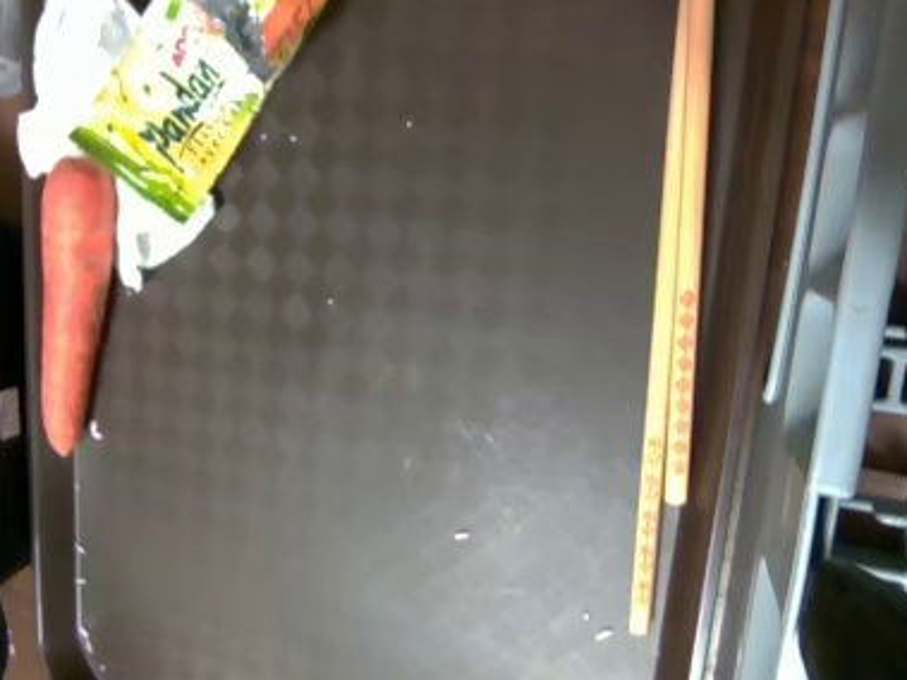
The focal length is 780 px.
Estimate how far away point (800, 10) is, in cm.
22.4
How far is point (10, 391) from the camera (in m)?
0.349
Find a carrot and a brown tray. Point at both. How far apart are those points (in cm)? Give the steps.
Carrot: at (77, 211), depth ≈ 31.5 cm
Brown tray: at (333, 530), depth ≈ 31.9 cm
Gap in the image plane ≈ 16.6 cm
Depth gap = 31.9 - 31.5 = 0.4 cm
Total distance = √(gap in the image plane² + depth gap²) = √(16.6² + 0.4²) = 16.6 cm
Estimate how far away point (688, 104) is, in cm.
23.9
